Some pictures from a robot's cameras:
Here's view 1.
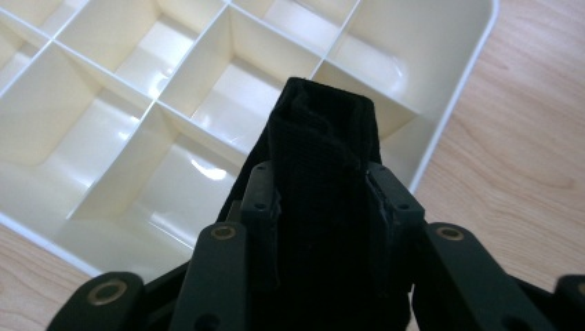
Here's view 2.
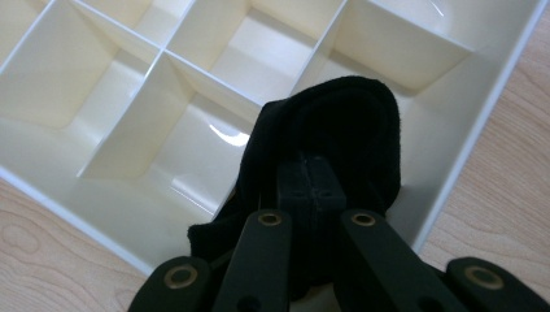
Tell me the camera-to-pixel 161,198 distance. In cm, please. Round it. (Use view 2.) 16
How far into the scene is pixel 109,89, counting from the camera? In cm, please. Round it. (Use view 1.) 18
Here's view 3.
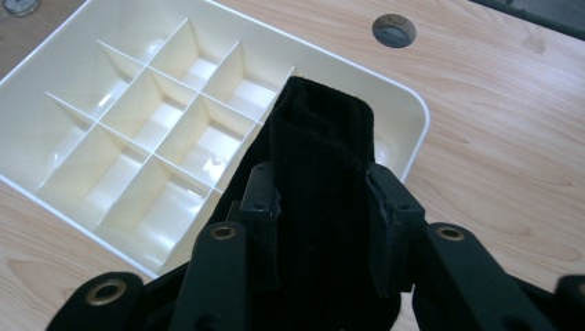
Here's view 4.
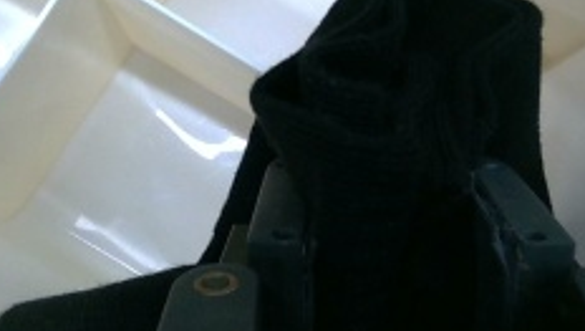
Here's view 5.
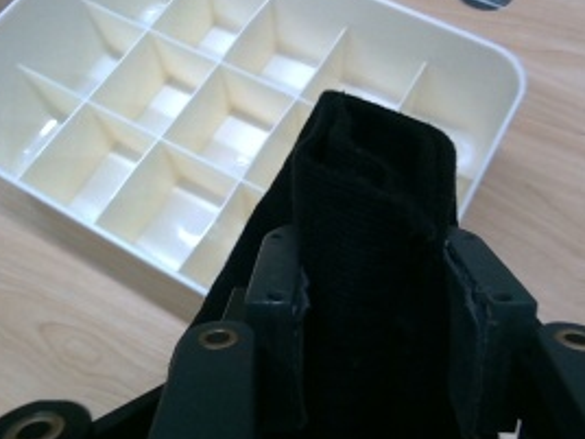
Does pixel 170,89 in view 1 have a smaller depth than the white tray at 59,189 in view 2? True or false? False.
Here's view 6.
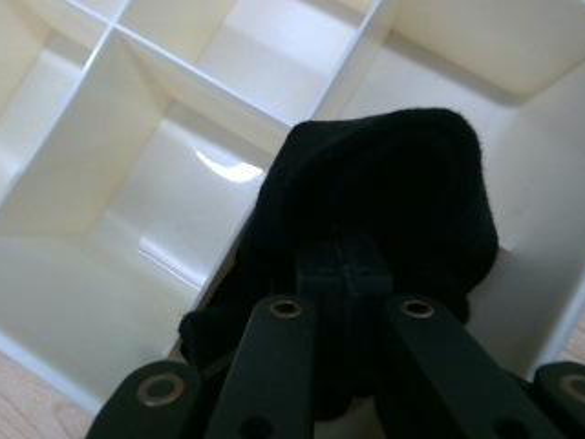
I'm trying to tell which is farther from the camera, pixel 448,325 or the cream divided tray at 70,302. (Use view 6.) cream divided tray at 70,302
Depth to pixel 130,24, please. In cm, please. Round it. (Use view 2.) 17
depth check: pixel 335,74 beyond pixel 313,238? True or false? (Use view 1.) True.
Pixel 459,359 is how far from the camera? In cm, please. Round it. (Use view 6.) 6
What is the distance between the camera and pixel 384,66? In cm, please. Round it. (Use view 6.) 14
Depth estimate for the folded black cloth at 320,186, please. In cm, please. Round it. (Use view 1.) 8
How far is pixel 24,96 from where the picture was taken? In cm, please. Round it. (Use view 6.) 15
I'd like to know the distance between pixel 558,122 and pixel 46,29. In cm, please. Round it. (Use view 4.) 13
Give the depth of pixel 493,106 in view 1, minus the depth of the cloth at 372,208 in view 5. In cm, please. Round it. 13
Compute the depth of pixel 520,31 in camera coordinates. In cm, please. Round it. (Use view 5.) 35
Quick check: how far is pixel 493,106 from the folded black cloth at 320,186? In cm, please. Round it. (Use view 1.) 19
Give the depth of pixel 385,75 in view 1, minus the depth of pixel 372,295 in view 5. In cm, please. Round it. 12
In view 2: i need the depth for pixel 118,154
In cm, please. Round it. 13
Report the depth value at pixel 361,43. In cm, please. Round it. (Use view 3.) 33
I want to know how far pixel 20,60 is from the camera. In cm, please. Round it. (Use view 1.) 18
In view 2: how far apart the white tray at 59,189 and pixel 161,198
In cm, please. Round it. 6
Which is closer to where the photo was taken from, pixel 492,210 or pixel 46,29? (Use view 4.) pixel 492,210
